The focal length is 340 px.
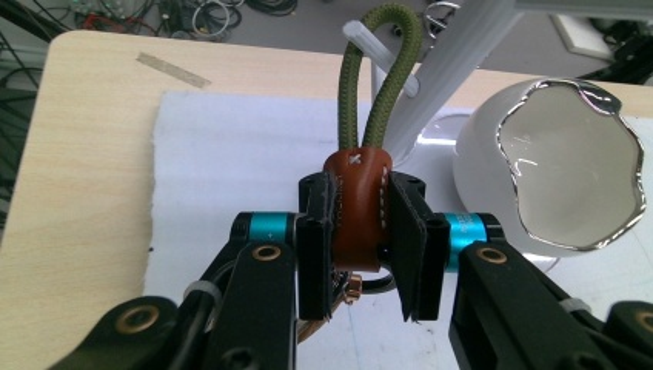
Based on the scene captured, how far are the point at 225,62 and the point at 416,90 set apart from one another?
24.1 centimetres

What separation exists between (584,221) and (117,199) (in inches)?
14.19

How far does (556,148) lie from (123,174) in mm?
360

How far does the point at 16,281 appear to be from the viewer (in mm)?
211

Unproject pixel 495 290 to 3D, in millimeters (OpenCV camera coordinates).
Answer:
(30, 19, 59)

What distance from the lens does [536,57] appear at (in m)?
1.607

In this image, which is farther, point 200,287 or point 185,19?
point 185,19

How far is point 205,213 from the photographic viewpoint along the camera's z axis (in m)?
0.242

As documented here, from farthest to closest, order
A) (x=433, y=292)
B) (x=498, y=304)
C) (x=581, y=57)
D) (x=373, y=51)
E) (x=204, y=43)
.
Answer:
(x=581, y=57)
(x=204, y=43)
(x=373, y=51)
(x=433, y=292)
(x=498, y=304)

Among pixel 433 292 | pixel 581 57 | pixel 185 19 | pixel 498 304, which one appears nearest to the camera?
pixel 498 304

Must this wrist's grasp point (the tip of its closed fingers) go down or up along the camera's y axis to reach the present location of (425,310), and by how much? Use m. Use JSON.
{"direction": "down", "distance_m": 0.022}

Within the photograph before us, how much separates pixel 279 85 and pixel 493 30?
243 millimetres

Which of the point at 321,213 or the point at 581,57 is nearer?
the point at 321,213

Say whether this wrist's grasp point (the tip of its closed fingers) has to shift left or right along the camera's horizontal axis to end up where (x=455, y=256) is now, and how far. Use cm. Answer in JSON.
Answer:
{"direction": "right", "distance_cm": 2.0}

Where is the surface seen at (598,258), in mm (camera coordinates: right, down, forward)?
(267, 72, 326)

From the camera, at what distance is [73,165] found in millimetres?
250

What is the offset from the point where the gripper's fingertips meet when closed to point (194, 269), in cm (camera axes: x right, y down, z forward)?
(-9.8, 4.9, 11.1)

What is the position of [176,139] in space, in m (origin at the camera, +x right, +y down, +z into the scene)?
(-0.118, -0.036, 0.261)

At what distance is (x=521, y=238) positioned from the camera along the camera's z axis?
0.230 m

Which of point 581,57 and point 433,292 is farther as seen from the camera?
point 581,57

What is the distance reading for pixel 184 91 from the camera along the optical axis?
0.923 feet

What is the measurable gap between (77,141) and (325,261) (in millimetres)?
271

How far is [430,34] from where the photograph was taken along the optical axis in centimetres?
138.1

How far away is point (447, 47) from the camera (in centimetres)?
13.6

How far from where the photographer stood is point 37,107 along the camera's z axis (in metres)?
0.263

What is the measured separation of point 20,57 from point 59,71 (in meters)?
0.969

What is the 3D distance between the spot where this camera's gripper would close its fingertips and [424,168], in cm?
20.0
